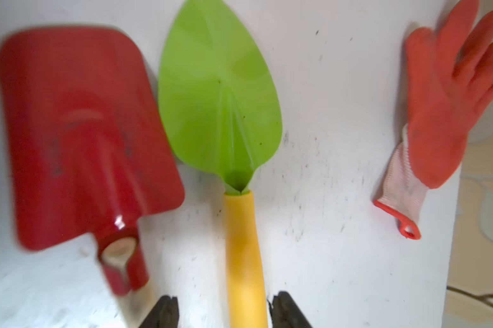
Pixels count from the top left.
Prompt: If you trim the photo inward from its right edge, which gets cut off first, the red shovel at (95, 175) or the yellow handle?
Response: the yellow handle

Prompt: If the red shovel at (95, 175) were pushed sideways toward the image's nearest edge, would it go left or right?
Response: left

